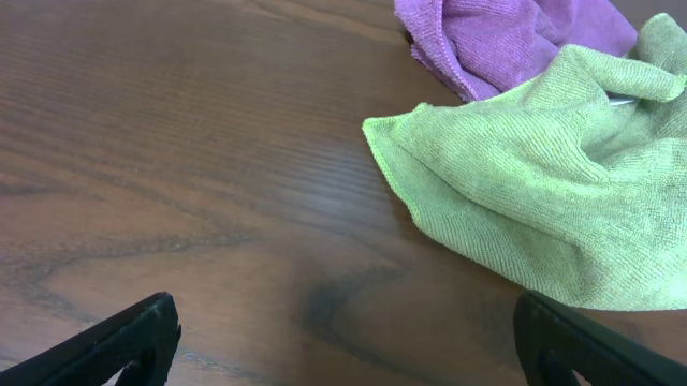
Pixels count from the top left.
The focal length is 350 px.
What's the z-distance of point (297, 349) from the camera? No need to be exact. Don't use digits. One hundred sixty-six millimetres
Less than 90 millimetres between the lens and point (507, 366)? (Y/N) N
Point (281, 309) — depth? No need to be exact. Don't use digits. One hundred seventy-four millimetres
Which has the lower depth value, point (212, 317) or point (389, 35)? Point (212, 317)
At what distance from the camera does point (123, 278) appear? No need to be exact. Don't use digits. One hundred seventy-one millimetres
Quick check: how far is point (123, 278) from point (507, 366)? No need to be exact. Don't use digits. One hundred ninety-six millimetres
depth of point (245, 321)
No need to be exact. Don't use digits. One hundred sixty-nine millimetres
